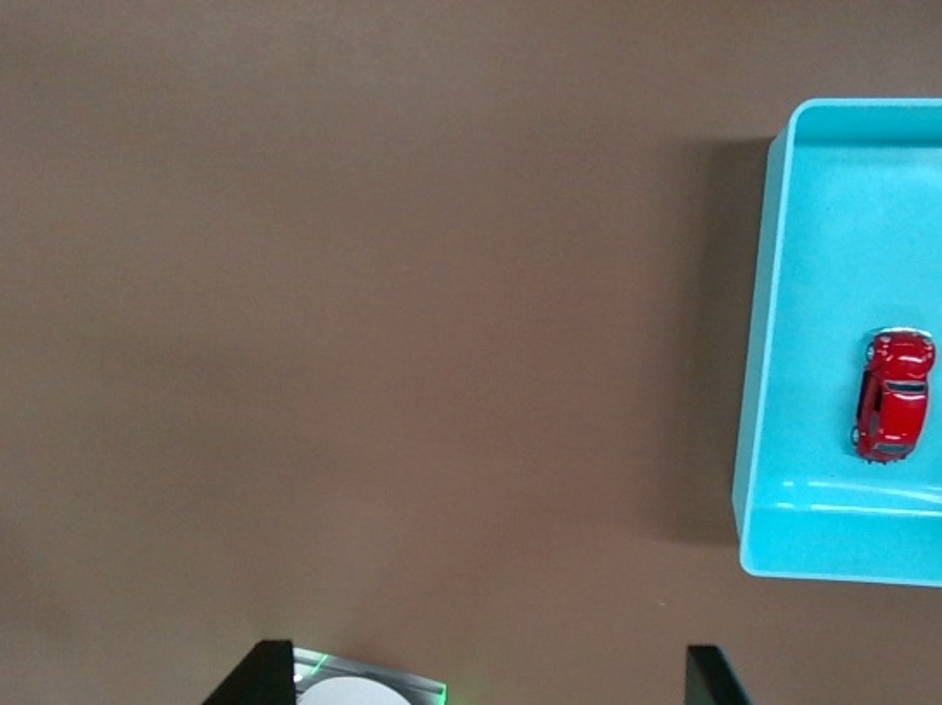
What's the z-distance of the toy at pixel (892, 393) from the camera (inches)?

19.8 inches.

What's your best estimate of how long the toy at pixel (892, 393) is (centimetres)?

10.4 centimetres.

